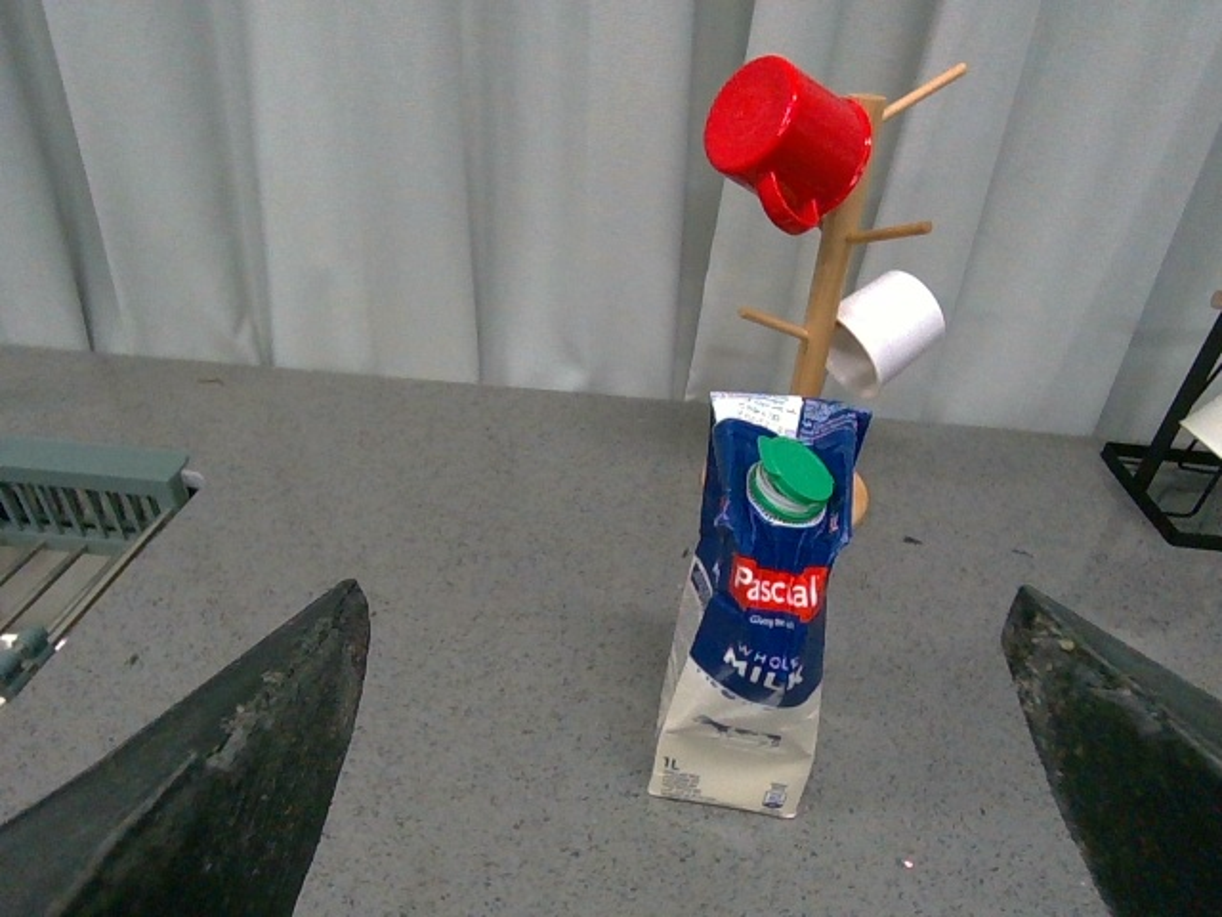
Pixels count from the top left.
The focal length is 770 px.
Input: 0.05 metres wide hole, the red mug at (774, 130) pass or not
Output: no
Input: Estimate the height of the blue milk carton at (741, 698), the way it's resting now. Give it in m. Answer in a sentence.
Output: In this pose, the height of the blue milk carton at (741, 698) is 0.200 metres.
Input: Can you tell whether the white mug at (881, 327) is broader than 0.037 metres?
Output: yes
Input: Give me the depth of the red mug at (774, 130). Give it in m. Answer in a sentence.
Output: The camera depth at the red mug at (774, 130) is 0.396 metres.
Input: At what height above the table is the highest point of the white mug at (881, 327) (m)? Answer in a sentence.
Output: The top of the white mug at (881, 327) is 0.168 metres above the table.
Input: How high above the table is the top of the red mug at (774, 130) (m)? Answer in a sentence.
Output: Measured up from the table, the highest point of the red mug at (774, 130) is at 0.301 metres.
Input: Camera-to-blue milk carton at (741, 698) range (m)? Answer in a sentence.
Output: The blue milk carton at (741, 698) appears at a camera distance of 0.308 metres.
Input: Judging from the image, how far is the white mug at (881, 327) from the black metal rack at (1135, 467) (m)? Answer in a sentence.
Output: Going straight from the white mug at (881, 327) to the black metal rack at (1135, 467) covers 0.329 metres.
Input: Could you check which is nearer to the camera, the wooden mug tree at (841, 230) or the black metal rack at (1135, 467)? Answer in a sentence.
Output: Looking at the wooden mug tree at (841, 230) and the black metal rack at (1135, 467), what sits nearer the lens is the wooden mug tree.
